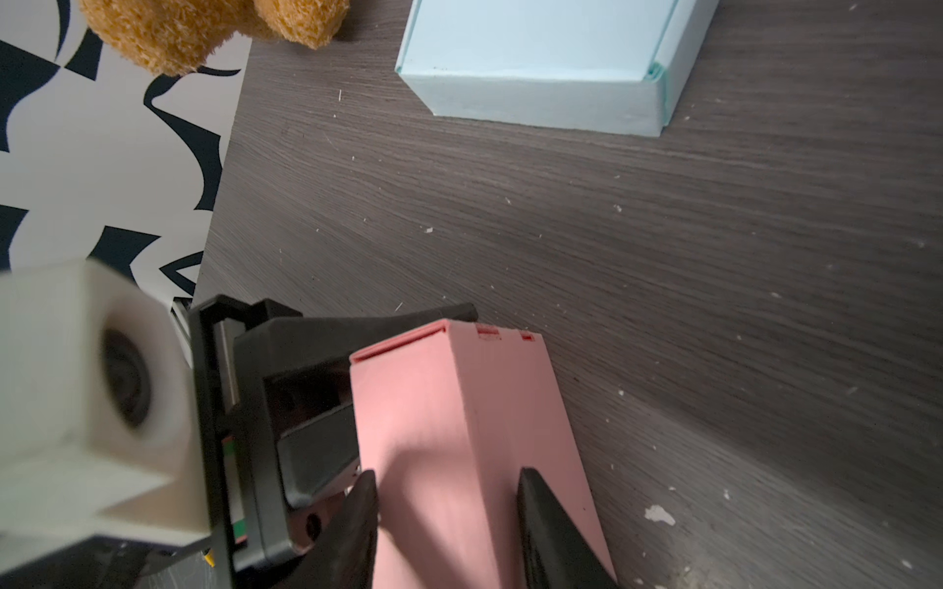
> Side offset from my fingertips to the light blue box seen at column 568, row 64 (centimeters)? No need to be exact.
Estimate: 5 centimetres right.
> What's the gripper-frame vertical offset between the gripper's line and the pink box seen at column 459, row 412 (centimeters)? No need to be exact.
Approximately 2 centimetres up.
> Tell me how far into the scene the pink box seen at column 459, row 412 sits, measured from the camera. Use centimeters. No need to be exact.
The pink box seen at column 459, row 412 sits about 9 centimetres away.
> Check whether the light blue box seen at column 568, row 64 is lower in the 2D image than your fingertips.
No.
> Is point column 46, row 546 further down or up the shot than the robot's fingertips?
Point column 46, row 546 is further down in the shot.
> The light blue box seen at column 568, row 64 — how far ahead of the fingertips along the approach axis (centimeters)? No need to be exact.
11 centimetres in the pointing direction.
